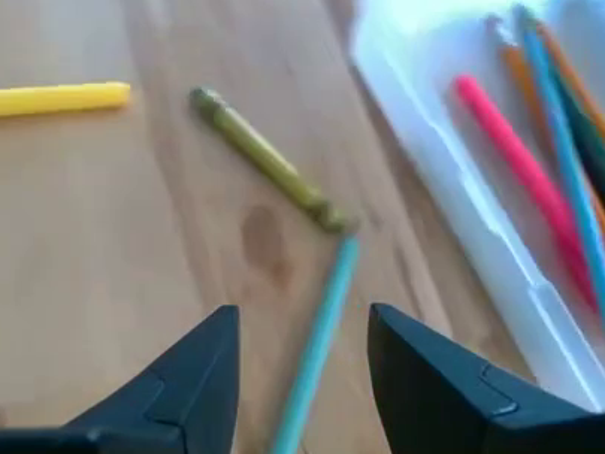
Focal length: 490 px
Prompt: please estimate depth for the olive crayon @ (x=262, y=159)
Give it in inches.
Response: Maybe 7.7 in.

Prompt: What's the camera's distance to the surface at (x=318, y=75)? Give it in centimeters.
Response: Around 22.8 cm.

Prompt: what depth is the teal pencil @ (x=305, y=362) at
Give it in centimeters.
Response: Its depth is about 17.2 cm.

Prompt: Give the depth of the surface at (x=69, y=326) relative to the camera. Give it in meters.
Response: 0.156 m from the camera.

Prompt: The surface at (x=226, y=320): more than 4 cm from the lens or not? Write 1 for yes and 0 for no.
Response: 1

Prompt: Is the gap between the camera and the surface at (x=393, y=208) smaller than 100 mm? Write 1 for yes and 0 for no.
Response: 0

